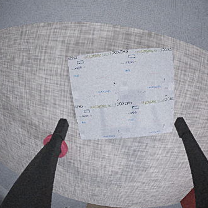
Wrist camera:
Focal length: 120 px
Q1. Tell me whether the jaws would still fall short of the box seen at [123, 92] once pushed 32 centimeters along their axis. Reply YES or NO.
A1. NO.

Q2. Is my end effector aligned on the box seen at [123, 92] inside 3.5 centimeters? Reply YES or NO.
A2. NO.

